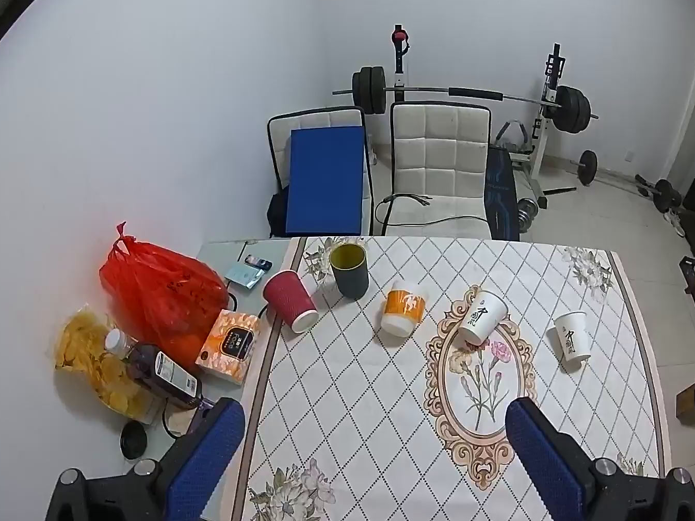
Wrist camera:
Question: I'm curious how wide the red paper cup located at (x=284, y=292) is. Tell me briefly.
Answer: 7 centimetres wide.

Question: How broad is the orange-and-white cup located at (x=404, y=308)? Tell me briefly.
Answer: Looks like 7 centimetres.

Question: What is the direct line distance between the dark bottle located at (x=149, y=366) and the red plastic bag located at (x=170, y=298)? Answer in a sentence.
Answer: It's about 15 centimetres.

Question: Quick one: the white printed cup located at (x=571, y=326) or the dark bottle, which is farther out from the camera? Answer in a sentence.
Answer: The white printed cup lies farther out.

Question: Need depth of the red plastic bag from the camera. Tell me briefly.
Answer: Estimated at 52 centimetres.

